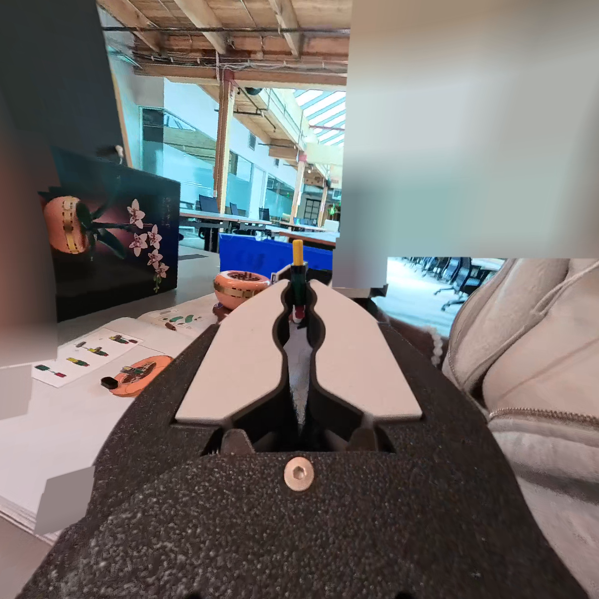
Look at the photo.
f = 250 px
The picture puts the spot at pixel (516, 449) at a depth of 14 cm.
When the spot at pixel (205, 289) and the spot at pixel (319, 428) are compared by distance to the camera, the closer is the spot at pixel (319, 428).
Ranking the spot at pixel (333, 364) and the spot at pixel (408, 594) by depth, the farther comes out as the spot at pixel (333, 364).
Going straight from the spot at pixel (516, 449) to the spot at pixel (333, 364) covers 14 cm.
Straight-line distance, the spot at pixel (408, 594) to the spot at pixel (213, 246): 386 cm.
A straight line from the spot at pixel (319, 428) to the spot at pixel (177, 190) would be 43 cm long.
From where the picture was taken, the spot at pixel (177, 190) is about 42 cm away.
